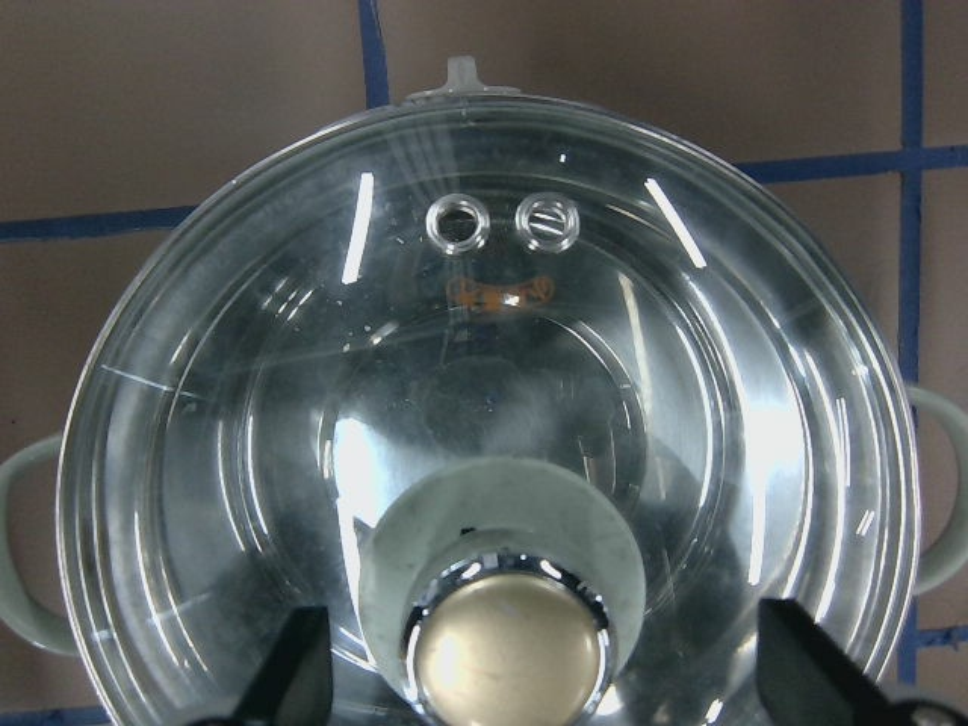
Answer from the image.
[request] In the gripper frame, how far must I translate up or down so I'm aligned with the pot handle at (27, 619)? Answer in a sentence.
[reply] The gripper's vertical error to the pot handle at (27, 619), expressed in its own frame, is 2.2 centimeters down.
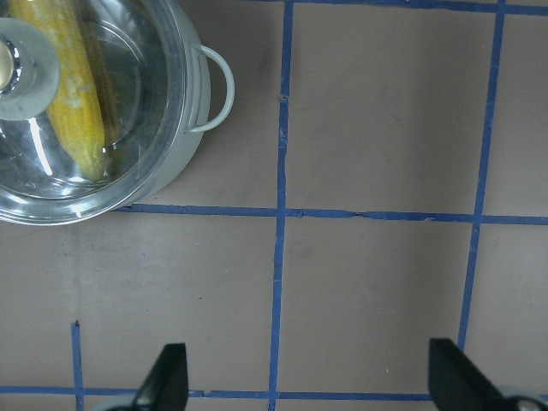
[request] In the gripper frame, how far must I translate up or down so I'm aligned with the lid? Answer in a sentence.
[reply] The gripper's vertical error to the lid, expressed in its own frame, is 16.8 centimeters up.
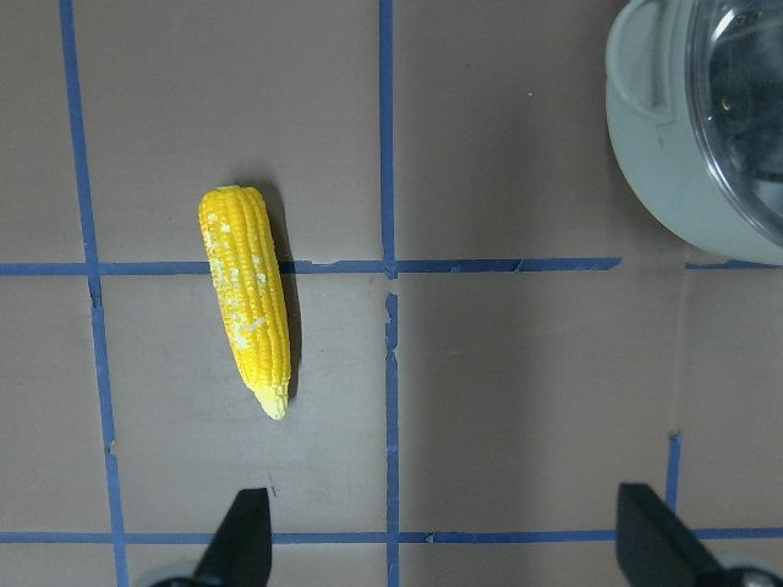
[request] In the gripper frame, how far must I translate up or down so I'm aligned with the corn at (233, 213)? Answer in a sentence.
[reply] The gripper's vertical error to the corn, expressed in its own frame, is 9.0 centimeters up.
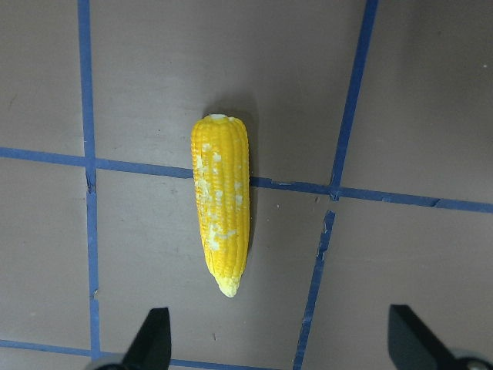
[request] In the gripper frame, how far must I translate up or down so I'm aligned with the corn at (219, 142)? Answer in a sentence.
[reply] The gripper's vertical error to the corn, expressed in its own frame, is 7.9 centimeters up.
